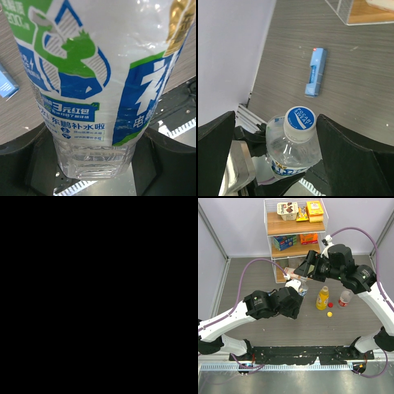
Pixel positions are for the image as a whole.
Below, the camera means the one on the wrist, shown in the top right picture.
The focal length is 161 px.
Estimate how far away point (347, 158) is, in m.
0.082
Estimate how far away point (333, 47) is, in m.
0.534
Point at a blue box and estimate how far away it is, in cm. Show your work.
Pixel: (315, 73)
Edges: (311, 96), (320, 47)
Apparent size = √((320 − 311)² + (96 − 47)²) = 50 px
Actual size ≈ 16.6 cm
Depth = focal length × actual size ÷ apparent size = 161 × 16.6 ÷ 50 = 53.5 cm
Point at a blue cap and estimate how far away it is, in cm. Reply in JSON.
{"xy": [299, 118], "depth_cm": 14.6}
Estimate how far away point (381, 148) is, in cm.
7.2
